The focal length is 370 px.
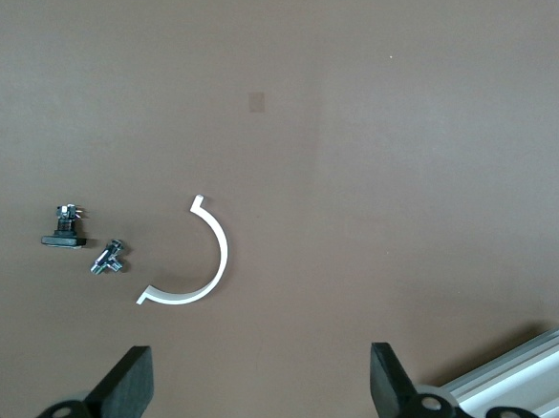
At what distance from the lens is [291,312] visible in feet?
1.988

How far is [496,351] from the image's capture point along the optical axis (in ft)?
2.040

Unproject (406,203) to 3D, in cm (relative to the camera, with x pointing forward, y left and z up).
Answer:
(58.8, -20.3, 0.8)

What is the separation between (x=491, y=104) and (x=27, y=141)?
715 millimetres

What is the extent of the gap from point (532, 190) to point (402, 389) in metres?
0.612

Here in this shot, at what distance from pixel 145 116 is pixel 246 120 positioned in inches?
5.93

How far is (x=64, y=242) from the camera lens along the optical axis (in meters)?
0.556

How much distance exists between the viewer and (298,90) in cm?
56.2

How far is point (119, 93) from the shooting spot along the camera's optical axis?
0.555m

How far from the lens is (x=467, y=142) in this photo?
1.896 ft

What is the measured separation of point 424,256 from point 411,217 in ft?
0.228

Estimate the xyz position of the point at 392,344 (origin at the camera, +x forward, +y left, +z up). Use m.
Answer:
(0.616, -0.190, -0.230)

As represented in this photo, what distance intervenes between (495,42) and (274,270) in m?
0.492

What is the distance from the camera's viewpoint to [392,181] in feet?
1.912

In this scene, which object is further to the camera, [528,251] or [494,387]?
[528,251]

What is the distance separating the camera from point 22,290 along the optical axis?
0.588m

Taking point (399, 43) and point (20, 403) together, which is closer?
point (399, 43)

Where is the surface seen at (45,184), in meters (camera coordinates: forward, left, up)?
(0.569, 0.358, 0.037)

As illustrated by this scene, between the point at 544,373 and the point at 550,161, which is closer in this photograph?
the point at 544,373

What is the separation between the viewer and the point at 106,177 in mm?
571

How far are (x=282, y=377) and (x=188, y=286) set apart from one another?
221 millimetres
